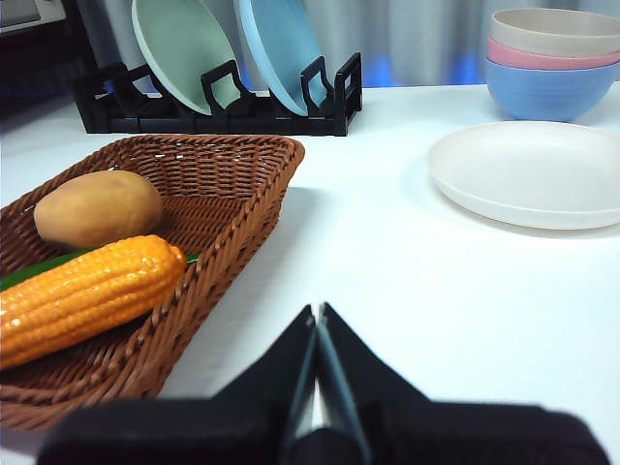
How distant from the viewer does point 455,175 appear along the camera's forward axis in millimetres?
419

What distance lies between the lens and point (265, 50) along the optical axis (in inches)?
20.08

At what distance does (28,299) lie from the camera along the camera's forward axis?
23.1 centimetres

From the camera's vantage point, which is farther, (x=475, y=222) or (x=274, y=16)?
(x=274, y=16)

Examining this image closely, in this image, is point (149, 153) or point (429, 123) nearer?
point (149, 153)

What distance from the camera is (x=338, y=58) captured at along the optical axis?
73.6 centimetres

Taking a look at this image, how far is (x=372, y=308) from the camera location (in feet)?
0.940

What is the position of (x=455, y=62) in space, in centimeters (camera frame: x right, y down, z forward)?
(22.1, -27.0, 70.2)

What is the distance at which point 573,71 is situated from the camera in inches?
17.78

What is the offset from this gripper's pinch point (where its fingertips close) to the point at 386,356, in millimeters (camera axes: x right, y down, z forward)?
(38, 43, 129)

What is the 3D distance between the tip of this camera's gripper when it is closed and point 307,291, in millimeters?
184

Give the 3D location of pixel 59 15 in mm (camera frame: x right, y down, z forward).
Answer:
(-439, -366, 742)

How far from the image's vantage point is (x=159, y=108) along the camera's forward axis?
64.8cm

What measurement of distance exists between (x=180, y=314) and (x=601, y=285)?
26.1 centimetres

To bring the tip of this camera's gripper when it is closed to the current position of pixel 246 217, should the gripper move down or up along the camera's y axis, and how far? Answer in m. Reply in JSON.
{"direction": "up", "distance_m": 0.038}

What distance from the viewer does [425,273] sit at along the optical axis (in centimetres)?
31.2

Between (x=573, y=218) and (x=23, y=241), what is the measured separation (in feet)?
1.296

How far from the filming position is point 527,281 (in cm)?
29.5

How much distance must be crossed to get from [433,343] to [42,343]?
0.214 metres

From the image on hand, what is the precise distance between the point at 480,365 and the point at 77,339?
0.729 feet

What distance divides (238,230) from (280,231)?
4.31 inches

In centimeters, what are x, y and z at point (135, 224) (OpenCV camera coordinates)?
(-13.3, -0.5, 32.0)

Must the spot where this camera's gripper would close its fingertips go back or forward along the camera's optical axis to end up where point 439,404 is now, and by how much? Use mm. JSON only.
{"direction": "back", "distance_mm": 64}

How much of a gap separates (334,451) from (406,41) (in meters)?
0.710

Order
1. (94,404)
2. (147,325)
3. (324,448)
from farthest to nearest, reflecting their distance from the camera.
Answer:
(147,325) → (94,404) → (324,448)

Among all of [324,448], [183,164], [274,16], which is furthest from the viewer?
[274,16]

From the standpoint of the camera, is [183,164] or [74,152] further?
[74,152]
